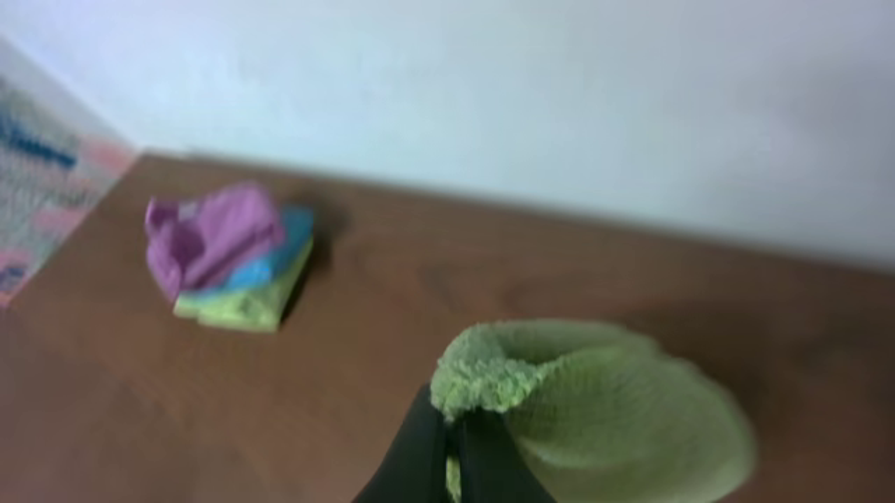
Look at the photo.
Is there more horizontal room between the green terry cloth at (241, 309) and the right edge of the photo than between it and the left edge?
Yes
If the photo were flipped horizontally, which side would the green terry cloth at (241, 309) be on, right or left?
Right
